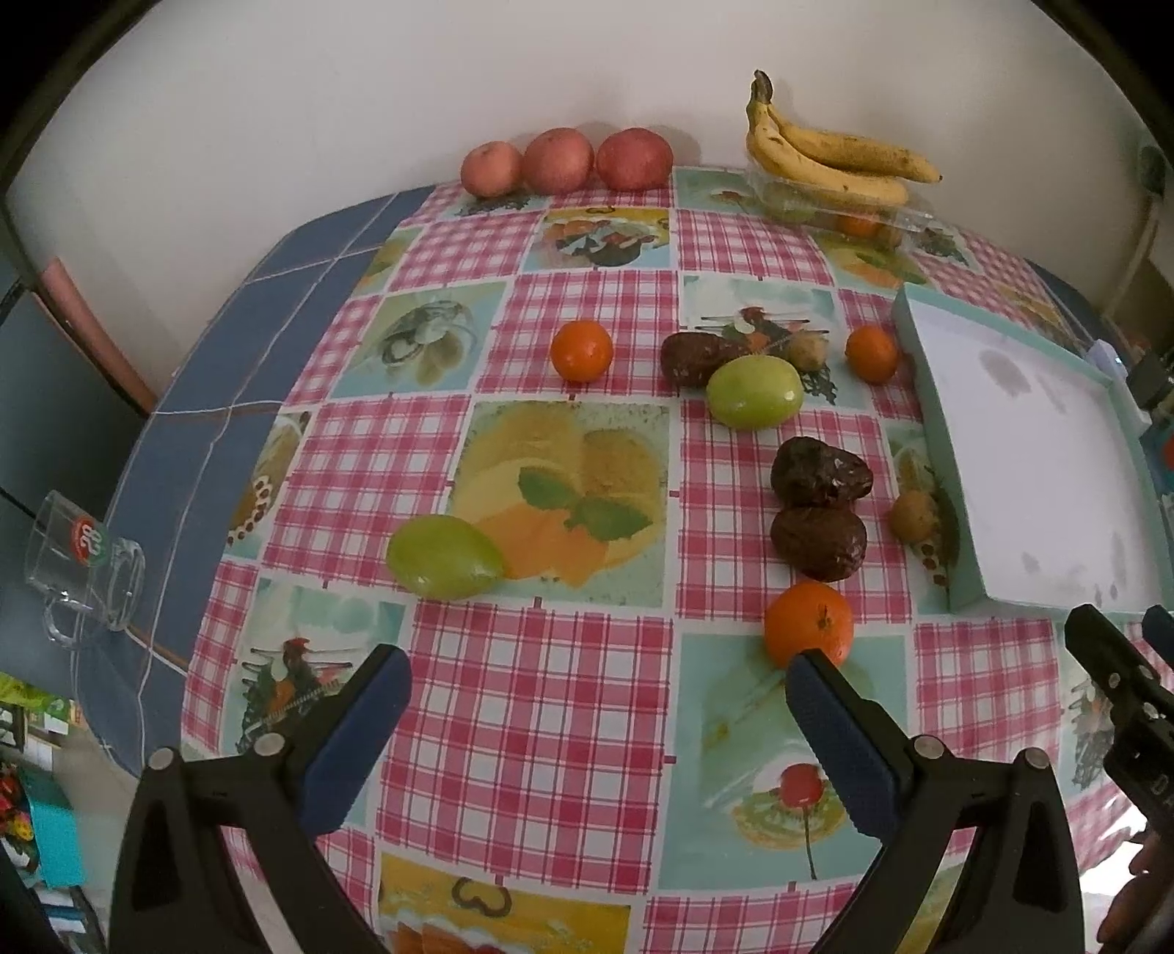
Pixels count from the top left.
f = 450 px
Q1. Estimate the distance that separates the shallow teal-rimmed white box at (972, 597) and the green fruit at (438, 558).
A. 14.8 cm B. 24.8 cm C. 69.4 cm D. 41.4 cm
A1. B

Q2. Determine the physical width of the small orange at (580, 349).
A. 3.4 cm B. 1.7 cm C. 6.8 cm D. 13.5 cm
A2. A

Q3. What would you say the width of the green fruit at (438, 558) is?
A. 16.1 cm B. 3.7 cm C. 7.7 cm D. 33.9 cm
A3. B

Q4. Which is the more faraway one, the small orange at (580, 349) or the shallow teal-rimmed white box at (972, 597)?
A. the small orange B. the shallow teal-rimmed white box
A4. A

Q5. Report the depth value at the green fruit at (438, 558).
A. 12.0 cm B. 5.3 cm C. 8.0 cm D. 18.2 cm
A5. D

